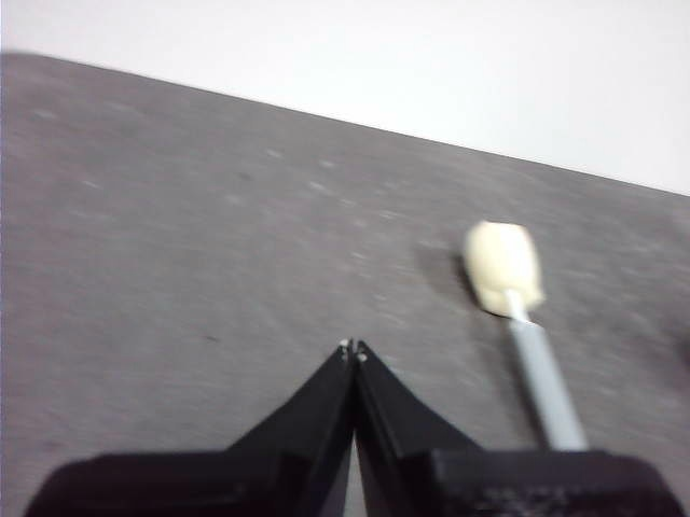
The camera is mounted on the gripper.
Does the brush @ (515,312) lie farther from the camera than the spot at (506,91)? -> Nope
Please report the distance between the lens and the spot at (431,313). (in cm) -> Somewhere near 38.3 centimeters.
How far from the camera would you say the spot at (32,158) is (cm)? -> I'd estimate 42.1 centimeters.
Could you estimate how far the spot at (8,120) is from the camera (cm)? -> I'd say 47.1 centimeters.
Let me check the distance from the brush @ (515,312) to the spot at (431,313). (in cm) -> Roughly 6.4 centimeters in a straight line.
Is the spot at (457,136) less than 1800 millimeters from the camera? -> Yep
